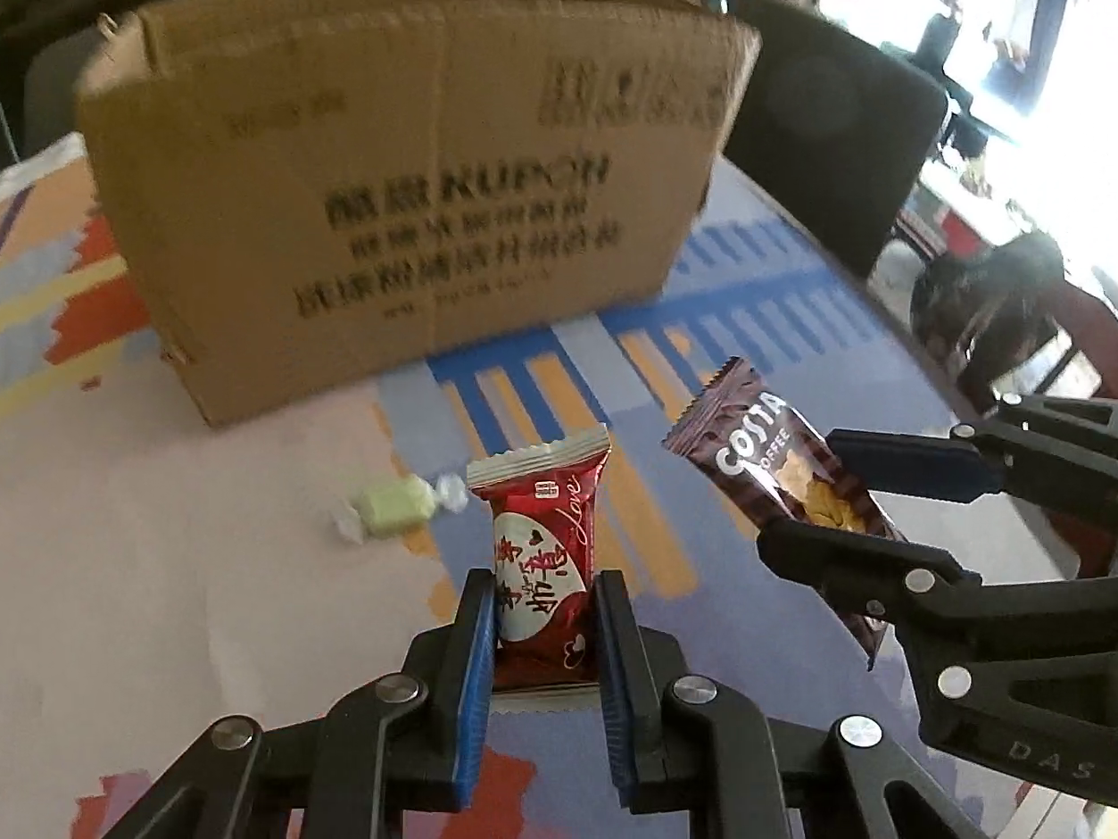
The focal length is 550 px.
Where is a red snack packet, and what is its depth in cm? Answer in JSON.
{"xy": [538, 491], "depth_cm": 12.0}
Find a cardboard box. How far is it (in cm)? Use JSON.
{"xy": [354, 173], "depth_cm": 14.1}
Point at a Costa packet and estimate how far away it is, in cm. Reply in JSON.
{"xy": [746, 439], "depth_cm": 14.7}
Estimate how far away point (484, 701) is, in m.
0.090
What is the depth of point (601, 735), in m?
0.164
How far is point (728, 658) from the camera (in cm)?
18.3
